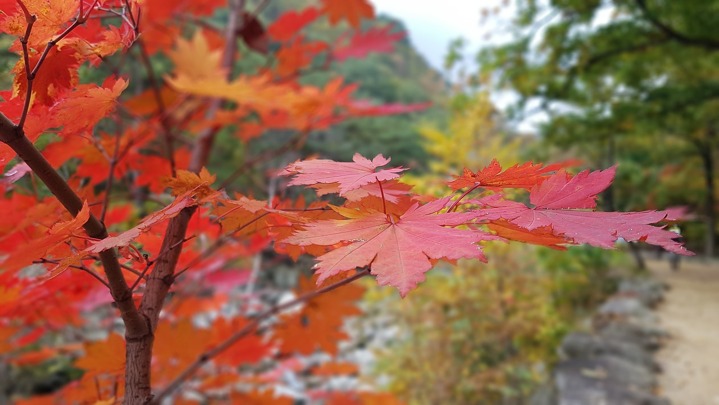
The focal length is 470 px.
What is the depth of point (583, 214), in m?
0.196
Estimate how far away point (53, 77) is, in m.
0.207
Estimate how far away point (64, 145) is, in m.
0.282
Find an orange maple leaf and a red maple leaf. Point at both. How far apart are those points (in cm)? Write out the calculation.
Orange maple leaf: pixel (130, 233), depth ≈ 18.7 cm
Red maple leaf: pixel (580, 220), depth ≈ 19.3 cm
Offset across the image ≈ 18.1 cm
Depth offset = 19.3 - 18.7 = 0.6 cm
Total distance = √(offset across the image² + depth offset²) = √(18.1² + 0.6²) = 18.1 cm
